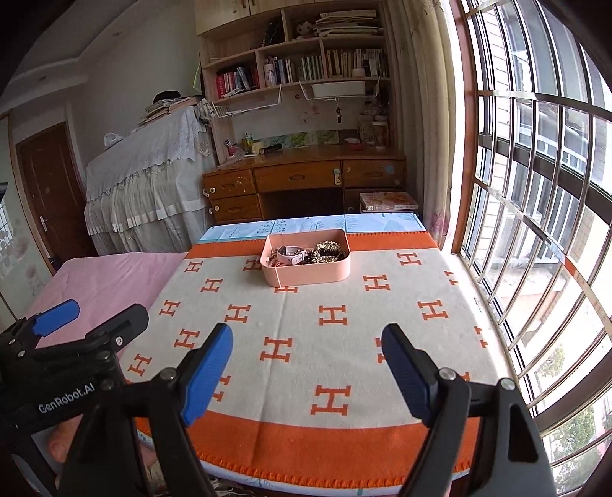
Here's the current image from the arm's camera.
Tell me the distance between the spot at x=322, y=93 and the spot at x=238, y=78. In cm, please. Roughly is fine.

about 64 cm

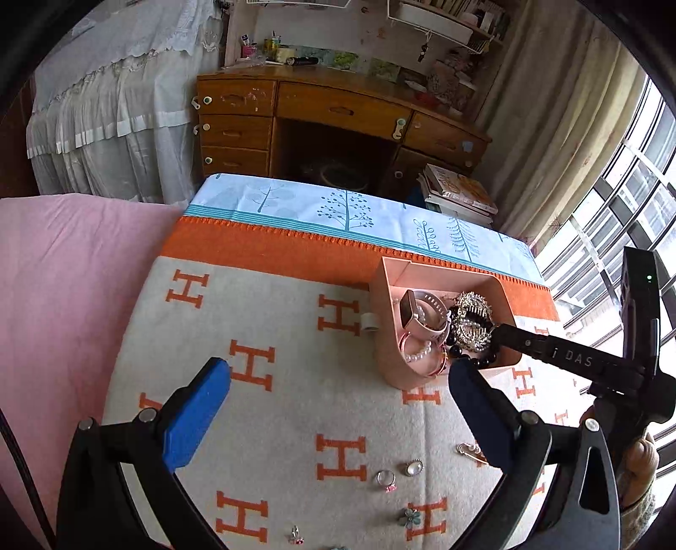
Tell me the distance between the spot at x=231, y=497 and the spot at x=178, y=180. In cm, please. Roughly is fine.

about 123 cm

